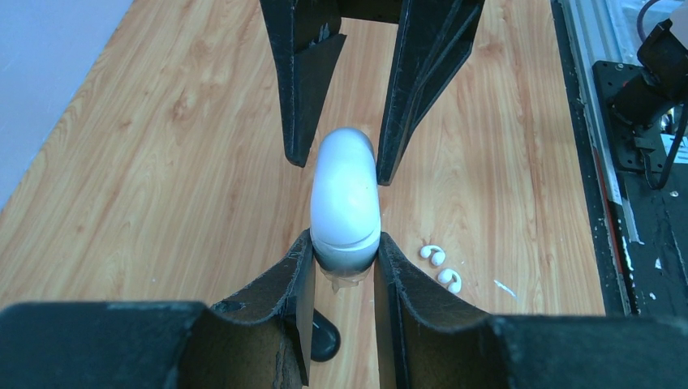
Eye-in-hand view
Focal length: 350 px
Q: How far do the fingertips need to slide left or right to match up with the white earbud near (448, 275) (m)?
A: Looks like 0.109 metres to the right.
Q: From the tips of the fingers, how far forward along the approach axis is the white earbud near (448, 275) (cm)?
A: Estimated 9.7 centimetres.
